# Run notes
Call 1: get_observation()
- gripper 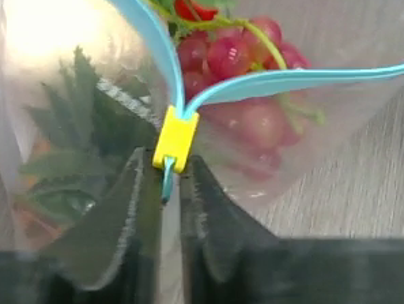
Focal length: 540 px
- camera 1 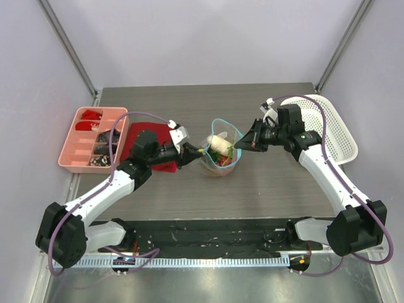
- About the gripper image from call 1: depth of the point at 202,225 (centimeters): 9.6
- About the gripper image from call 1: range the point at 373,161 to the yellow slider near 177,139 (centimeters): 28.7
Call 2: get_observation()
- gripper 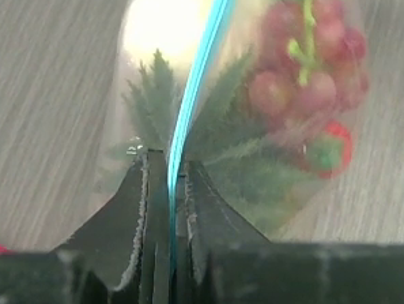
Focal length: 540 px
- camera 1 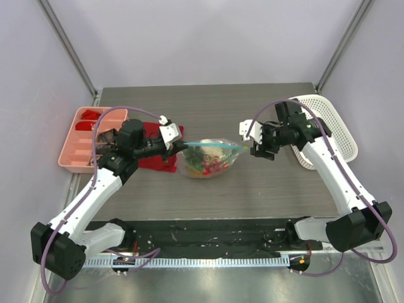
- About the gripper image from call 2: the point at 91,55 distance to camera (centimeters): 44.1
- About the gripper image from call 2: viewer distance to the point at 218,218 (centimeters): 10.0
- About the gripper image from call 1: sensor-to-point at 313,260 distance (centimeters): 3.5
